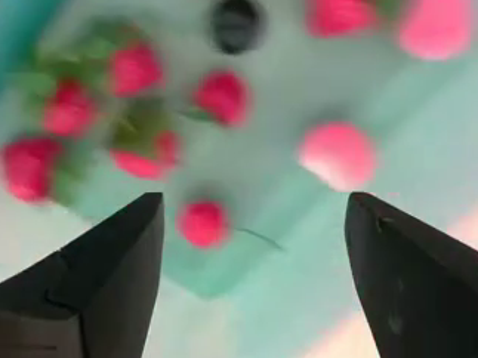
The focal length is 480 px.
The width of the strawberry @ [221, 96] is 2.7 cm.
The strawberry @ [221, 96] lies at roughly 22.9 cm from the camera.
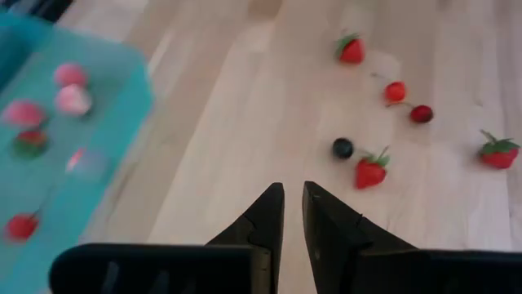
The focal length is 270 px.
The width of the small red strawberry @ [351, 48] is 3.4 cm.
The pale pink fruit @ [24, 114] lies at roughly 28.9 cm from the camera.
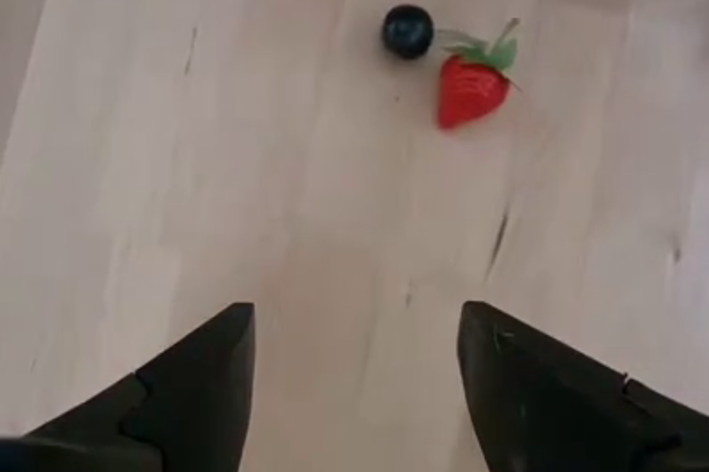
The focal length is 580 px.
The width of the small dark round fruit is 2.4 cm.
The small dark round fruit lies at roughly 26.6 cm from the camera.
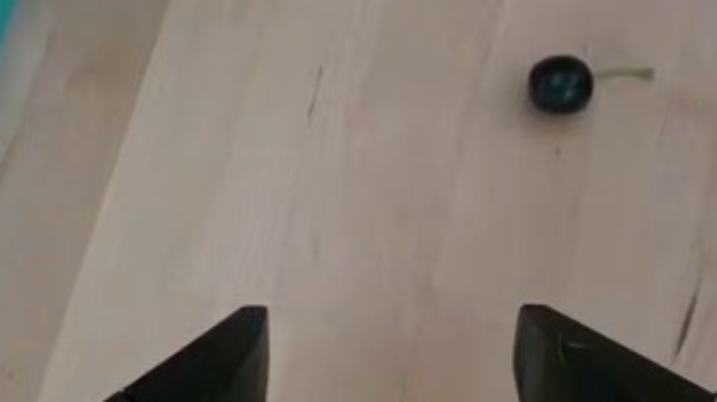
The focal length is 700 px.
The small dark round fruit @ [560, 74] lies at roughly 27.4 cm from the camera.
